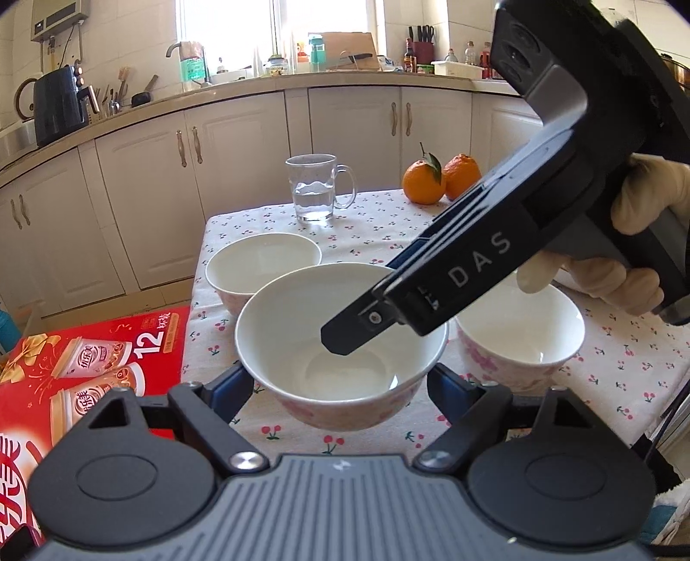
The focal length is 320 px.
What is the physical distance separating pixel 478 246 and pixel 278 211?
20.03 inches

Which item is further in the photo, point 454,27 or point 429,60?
point 429,60

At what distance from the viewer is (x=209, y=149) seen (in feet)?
3.38

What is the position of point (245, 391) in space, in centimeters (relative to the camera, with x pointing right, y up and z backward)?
(-4.2, -4.4, -12.9)

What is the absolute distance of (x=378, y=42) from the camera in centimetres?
140.3

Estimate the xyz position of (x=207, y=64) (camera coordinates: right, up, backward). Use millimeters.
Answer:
(-679, 1138, -1229)

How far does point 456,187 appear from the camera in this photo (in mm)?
549

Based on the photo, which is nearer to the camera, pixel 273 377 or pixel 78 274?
pixel 273 377

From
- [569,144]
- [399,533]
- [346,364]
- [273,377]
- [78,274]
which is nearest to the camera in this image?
[399,533]

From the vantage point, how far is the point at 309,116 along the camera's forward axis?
1079 mm

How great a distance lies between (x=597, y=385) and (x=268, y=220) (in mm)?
506

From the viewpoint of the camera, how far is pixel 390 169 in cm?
129.8

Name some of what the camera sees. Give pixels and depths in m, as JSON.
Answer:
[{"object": "cherry-print tablecloth", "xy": [388, 233], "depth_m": 0.456}]

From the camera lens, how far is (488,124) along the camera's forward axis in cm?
117.4

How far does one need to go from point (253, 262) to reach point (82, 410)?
0.25 m

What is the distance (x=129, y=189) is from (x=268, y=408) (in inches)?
46.26

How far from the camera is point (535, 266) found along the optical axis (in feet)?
0.38

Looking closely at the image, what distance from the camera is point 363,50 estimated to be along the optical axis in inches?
52.52
